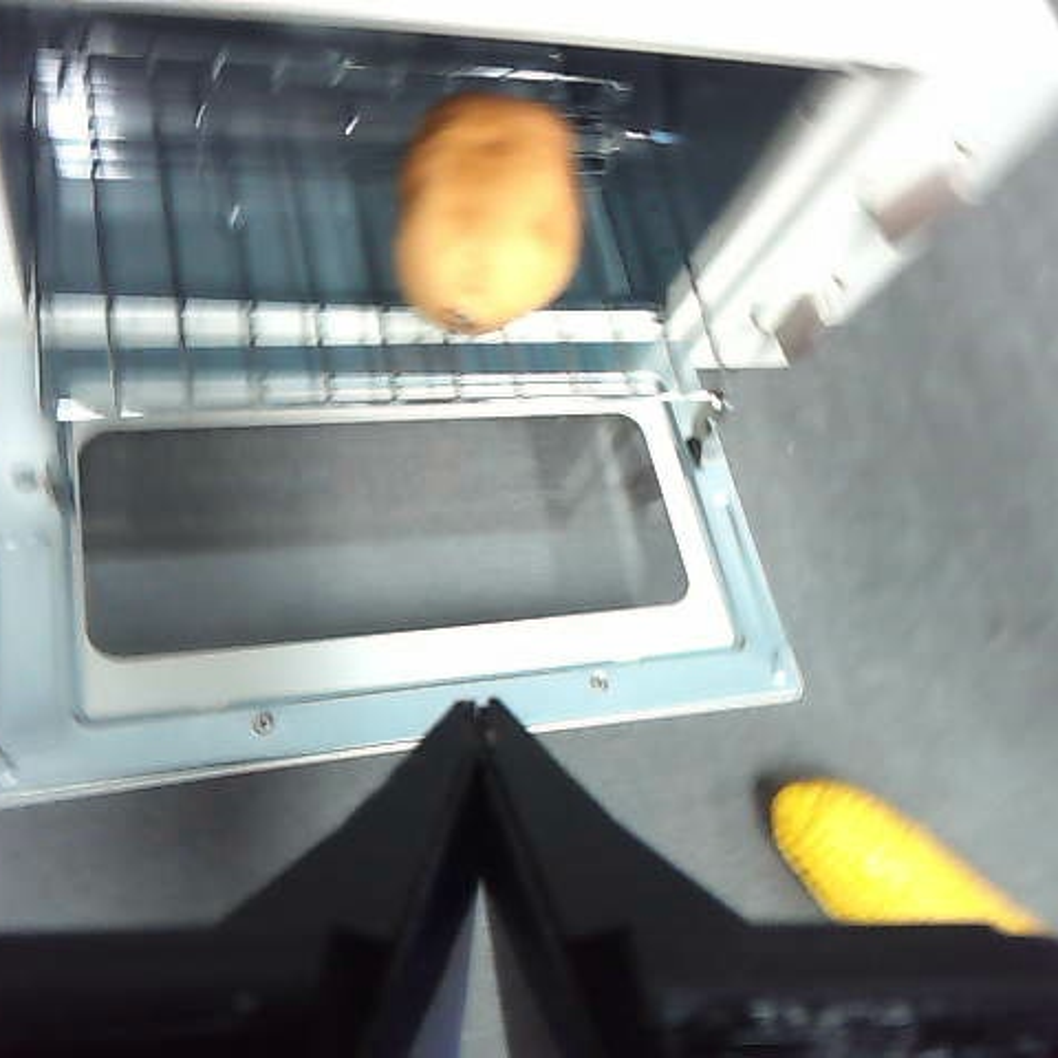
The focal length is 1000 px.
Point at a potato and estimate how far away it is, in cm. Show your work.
Location: (492, 206)
Edge pixels: (477, 333), (504, 94)
Size in the image = √((504 − 477)² + (333 − 94)²) = 241 px
Physical size ≈ 7.9 cm
Distance = focal length × physical size / size in the image = 1000 × 7.9 / 241 = 32.8 cm
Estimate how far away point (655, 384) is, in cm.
43.6
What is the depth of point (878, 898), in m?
0.38
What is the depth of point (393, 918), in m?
0.08
